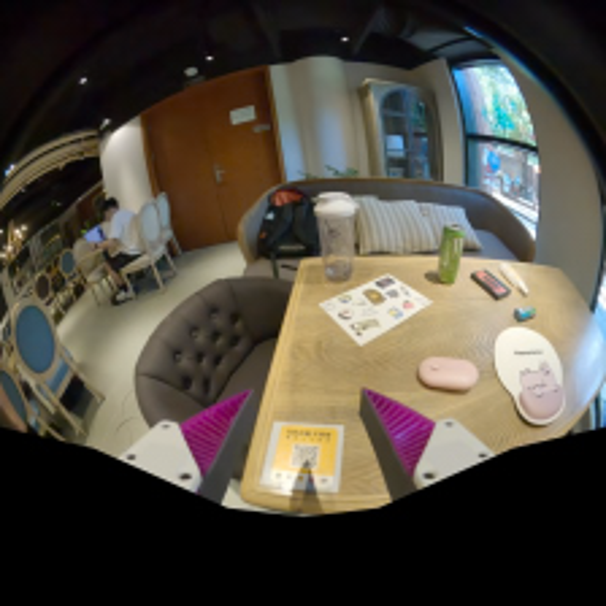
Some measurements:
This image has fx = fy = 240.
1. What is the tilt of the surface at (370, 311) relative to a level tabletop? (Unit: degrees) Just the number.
1
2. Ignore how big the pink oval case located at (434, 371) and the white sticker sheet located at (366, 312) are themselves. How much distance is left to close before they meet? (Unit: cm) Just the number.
10.5
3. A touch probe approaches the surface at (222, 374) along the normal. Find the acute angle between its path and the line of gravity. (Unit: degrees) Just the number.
65
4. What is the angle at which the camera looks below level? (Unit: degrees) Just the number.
37
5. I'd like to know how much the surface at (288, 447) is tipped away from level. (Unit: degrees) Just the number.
1
